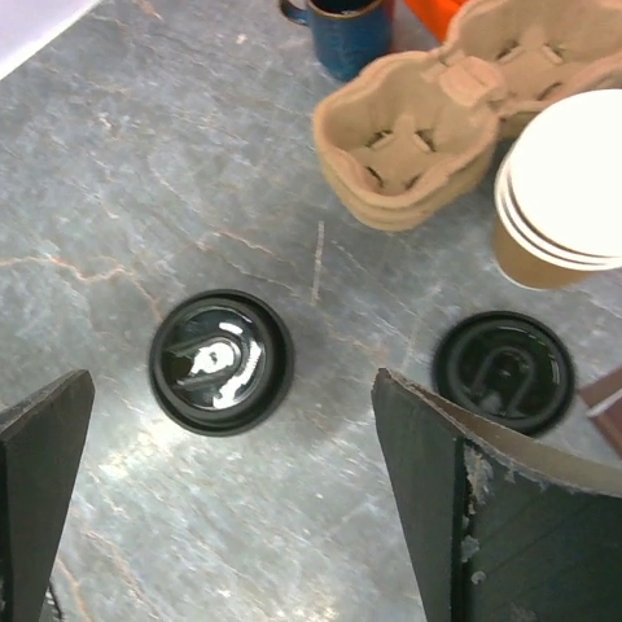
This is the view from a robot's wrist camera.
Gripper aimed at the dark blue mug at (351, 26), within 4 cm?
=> No
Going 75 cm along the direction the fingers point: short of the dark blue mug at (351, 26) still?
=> No
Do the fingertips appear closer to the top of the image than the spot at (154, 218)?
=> No
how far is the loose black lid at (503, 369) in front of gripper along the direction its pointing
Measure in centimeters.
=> 10.2 cm
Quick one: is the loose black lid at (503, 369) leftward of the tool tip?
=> No
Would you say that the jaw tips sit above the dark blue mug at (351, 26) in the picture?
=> No
